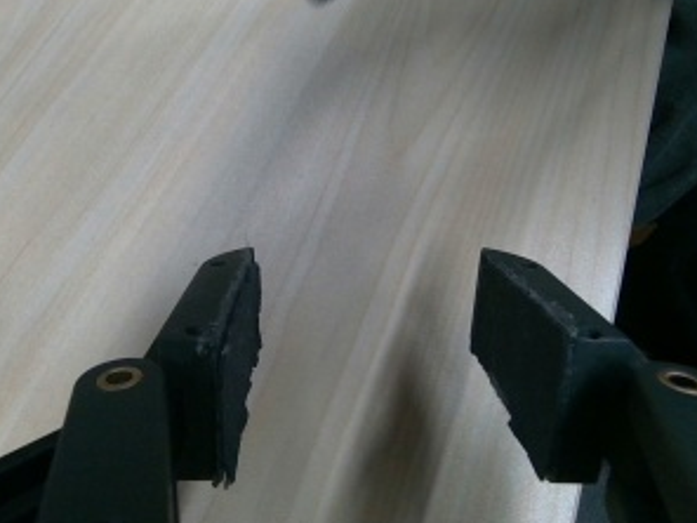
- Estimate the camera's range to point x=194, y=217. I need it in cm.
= 15.5
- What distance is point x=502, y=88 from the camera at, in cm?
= 17.0
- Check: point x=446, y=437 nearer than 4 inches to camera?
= No.
